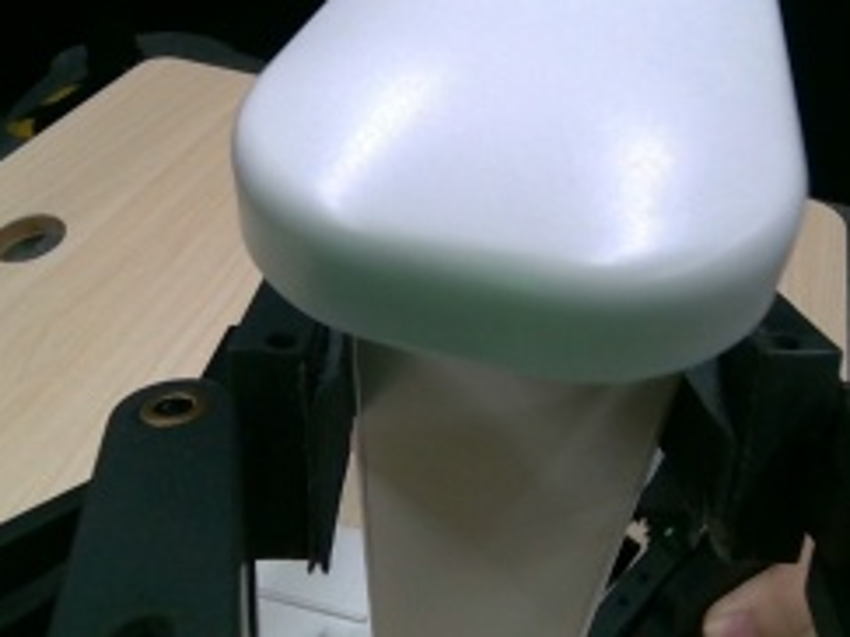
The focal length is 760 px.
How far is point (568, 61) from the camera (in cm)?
7.2
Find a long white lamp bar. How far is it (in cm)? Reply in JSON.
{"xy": [522, 180], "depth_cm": 6.1}
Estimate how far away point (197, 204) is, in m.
0.53
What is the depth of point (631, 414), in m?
0.09
